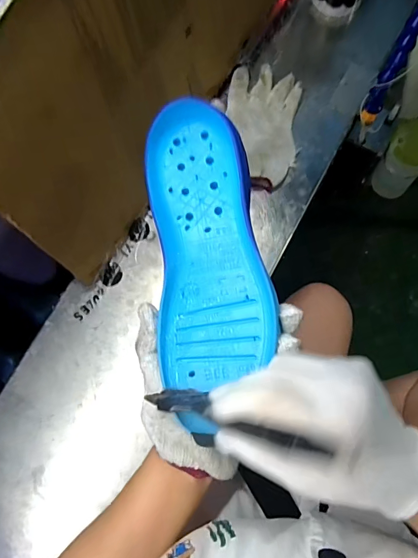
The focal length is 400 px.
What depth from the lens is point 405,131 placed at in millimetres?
660

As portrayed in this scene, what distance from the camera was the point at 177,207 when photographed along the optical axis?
327 mm

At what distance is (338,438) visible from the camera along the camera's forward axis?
0.198 meters

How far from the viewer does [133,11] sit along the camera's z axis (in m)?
0.394

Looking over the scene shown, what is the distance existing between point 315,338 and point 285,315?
0.273m

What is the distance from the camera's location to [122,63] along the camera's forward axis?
0.408 meters

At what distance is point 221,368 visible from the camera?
30.7 centimetres

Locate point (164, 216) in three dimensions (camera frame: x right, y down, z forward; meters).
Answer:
(-0.035, -0.048, 0.322)

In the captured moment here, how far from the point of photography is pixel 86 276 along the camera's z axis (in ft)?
1.780

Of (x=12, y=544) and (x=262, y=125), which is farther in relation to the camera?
(x=262, y=125)

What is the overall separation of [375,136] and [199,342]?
21.70 inches

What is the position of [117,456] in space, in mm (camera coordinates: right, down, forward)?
(-122, 239, 514)

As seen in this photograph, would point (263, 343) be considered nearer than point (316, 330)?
Yes

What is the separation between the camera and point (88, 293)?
22.38 inches

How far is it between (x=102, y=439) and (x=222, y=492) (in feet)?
0.648

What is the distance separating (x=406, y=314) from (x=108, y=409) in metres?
1.075

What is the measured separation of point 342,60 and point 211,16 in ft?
0.938

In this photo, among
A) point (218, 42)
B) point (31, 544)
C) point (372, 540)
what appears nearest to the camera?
point (372, 540)

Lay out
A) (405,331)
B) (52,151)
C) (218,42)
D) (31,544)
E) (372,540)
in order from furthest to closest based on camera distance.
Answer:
(405,331) → (218,42) → (31,544) → (52,151) → (372,540)

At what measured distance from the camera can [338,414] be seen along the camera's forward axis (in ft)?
0.671

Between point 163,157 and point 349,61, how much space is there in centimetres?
52.1

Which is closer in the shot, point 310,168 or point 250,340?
point 250,340

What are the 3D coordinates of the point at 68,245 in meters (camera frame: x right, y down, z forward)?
(-0.165, -0.038, 0.474)
